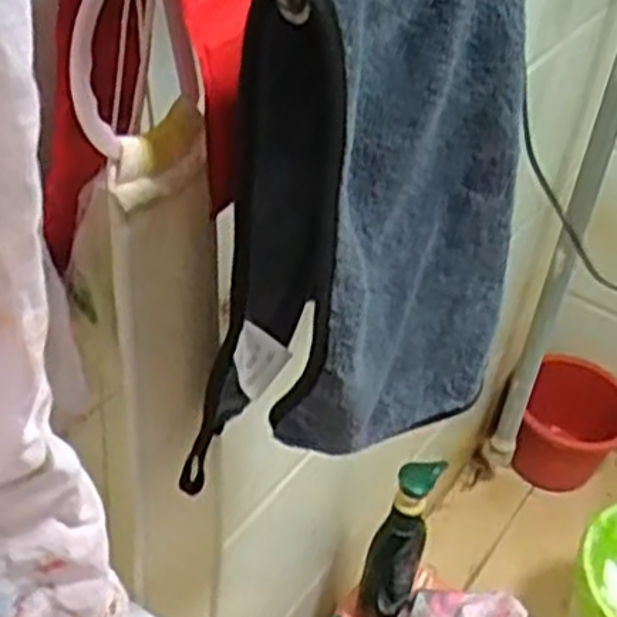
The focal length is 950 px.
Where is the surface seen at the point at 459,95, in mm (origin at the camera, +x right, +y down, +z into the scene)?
(67, -94, 420)

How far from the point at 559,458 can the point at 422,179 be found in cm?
125.7

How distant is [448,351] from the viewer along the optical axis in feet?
1.70

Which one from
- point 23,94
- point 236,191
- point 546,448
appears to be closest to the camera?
point 23,94

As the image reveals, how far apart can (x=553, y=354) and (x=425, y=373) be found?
1.23 meters

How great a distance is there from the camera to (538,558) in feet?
5.36

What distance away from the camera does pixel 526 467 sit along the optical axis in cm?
164.8

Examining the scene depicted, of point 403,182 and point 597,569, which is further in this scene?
point 597,569

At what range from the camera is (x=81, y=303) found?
0.48 metres

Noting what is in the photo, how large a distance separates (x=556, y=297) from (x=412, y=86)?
1.01m

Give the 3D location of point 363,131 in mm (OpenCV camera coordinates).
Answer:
(23, -73, 389)

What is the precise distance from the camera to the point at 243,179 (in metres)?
0.40

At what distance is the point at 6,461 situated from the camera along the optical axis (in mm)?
351

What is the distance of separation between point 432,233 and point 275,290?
86mm

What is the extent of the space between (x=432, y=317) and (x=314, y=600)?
34.37 inches

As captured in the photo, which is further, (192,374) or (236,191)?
(192,374)

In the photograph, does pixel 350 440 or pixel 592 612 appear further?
pixel 592 612

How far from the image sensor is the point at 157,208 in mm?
427

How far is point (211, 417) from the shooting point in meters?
0.52

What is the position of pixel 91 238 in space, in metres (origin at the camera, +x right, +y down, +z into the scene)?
(-0.101, -0.033, 0.439)

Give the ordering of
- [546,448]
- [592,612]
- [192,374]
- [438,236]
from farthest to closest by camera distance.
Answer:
[546,448] → [592,612] → [192,374] → [438,236]

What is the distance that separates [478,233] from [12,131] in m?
0.27

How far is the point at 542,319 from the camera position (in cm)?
142.2
